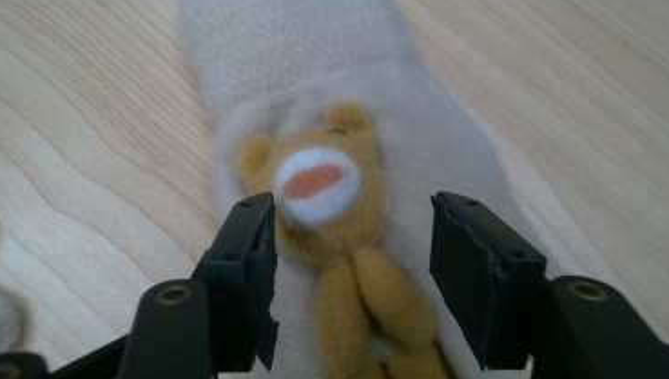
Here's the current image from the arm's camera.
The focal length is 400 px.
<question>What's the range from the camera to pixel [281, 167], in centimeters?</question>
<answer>~11.5 cm.</answer>
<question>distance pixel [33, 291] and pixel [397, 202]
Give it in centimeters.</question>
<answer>~12.1 cm.</answer>
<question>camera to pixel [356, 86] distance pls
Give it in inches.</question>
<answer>~5.3 in.</answer>
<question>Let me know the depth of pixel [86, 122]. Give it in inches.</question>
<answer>~5.5 in.</answer>
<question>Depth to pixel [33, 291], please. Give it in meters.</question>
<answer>~0.124 m.</answer>
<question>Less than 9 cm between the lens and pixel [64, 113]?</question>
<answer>No.</answer>
